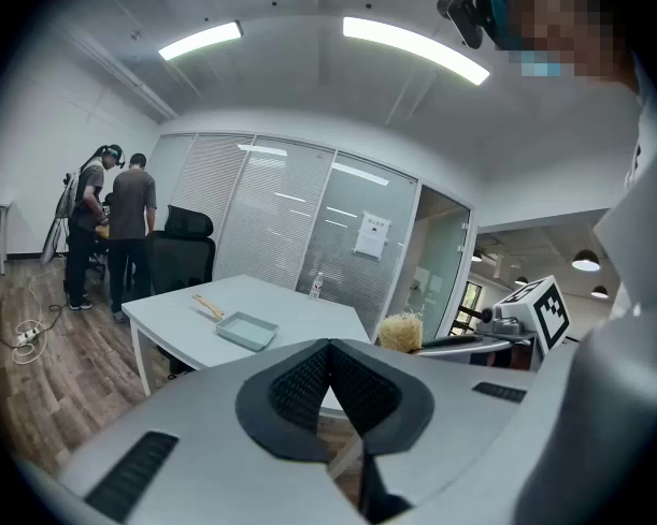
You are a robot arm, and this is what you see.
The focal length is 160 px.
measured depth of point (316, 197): 1.66m
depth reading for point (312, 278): 1.72m
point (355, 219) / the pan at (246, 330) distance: 1.48m
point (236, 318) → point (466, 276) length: 2.42m
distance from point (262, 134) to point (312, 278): 1.83m
